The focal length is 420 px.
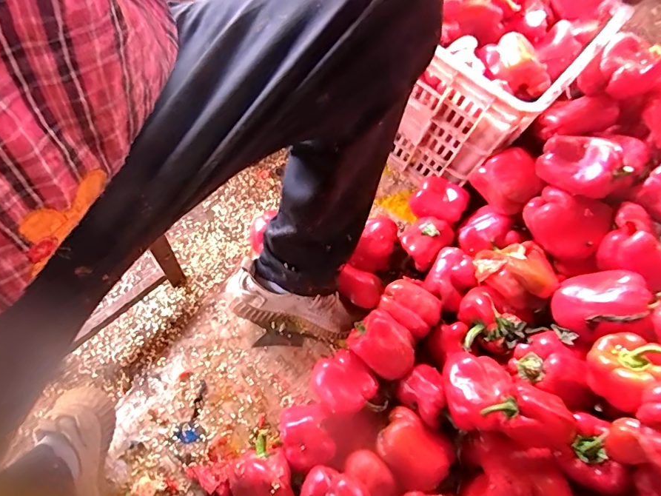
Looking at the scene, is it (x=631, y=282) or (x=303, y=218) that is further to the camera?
(x=631, y=282)

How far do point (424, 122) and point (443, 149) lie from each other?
0.058 m

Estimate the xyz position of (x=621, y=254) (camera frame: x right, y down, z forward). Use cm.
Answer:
(40.2, 0.9, 63.2)

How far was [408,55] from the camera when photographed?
1.461 feet

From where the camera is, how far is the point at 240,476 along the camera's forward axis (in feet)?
1.900

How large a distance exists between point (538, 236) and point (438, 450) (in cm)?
36.9

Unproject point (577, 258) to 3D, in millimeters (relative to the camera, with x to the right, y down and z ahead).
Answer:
(375, 17, 687)

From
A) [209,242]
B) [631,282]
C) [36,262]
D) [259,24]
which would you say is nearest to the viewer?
[36,262]

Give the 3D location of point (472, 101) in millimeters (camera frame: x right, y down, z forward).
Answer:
(212, -221, 661)

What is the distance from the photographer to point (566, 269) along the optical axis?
0.705 m

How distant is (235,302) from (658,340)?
561mm

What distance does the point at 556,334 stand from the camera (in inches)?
24.54

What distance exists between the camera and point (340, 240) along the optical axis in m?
0.640

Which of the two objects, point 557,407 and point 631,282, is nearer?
point 557,407

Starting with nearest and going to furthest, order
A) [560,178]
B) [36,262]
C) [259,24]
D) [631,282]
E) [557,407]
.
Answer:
1. [36,262]
2. [259,24]
3. [557,407]
4. [631,282]
5. [560,178]

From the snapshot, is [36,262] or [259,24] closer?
[36,262]

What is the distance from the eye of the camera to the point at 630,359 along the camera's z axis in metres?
0.546

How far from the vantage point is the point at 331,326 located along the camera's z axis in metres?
0.693

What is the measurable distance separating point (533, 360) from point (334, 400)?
0.280 metres

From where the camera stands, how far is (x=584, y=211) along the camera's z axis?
0.677 m

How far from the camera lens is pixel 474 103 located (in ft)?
2.171

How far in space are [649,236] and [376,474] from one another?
1.640 feet

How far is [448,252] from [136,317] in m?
0.558
